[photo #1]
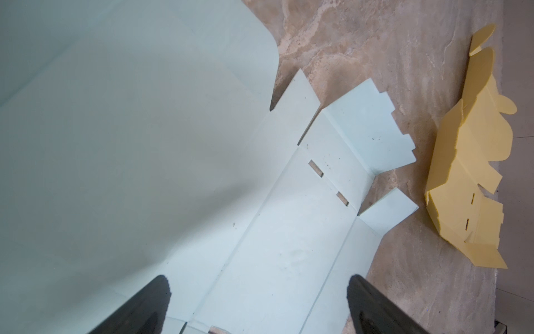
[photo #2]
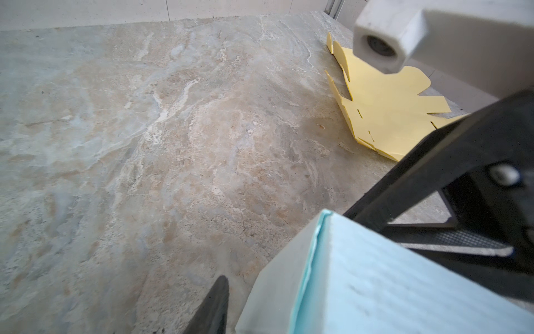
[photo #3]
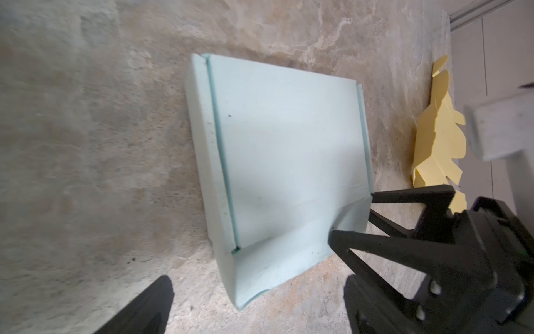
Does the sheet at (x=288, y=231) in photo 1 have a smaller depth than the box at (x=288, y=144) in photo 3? no
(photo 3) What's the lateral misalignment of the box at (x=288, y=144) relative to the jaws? 0.9 in to the right
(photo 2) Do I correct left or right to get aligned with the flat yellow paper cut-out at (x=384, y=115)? right
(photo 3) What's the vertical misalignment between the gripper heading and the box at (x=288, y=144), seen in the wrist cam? 1.9 in up
